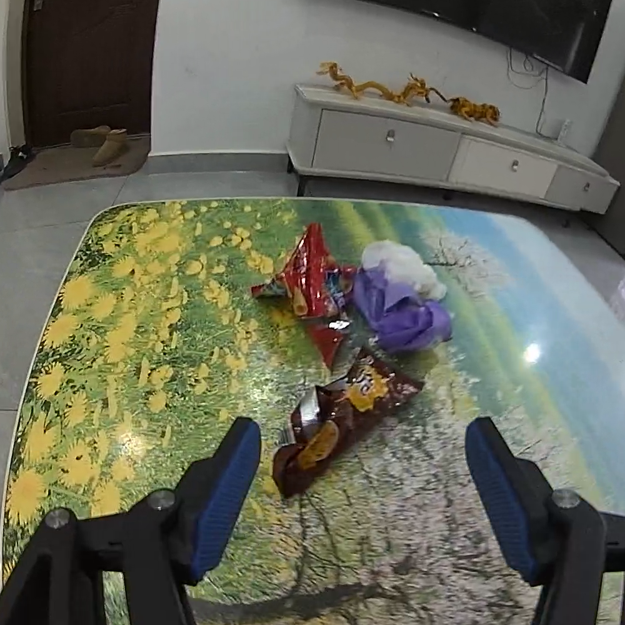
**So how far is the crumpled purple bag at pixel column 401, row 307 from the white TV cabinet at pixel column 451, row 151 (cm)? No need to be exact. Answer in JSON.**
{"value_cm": 140}

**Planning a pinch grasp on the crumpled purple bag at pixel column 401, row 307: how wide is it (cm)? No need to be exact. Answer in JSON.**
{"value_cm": 4}

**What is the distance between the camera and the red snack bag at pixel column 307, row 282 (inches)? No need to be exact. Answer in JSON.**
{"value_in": 10}

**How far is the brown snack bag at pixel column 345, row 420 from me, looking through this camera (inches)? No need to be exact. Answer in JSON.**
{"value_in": 8}

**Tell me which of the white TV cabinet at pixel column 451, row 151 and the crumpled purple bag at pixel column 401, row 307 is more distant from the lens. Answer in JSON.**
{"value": "white TV cabinet"}

